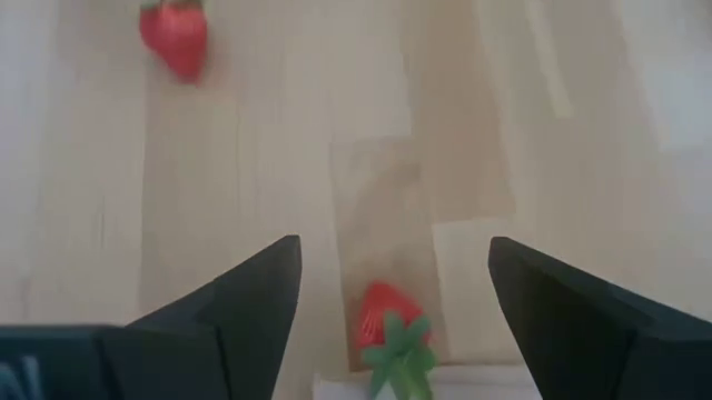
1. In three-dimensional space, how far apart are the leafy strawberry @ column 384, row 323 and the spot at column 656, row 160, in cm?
About 18.1 cm apart.
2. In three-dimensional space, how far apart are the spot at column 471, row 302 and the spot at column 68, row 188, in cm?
About 19.5 cm apart.
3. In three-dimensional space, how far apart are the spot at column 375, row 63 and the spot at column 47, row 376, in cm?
About 18.8 cm apart.
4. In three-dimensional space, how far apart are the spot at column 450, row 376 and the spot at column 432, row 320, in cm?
About 2.4 cm apart.
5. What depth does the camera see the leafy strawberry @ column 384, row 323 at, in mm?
Estimated at 159 mm.
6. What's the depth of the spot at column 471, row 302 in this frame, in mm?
It's 173 mm away.
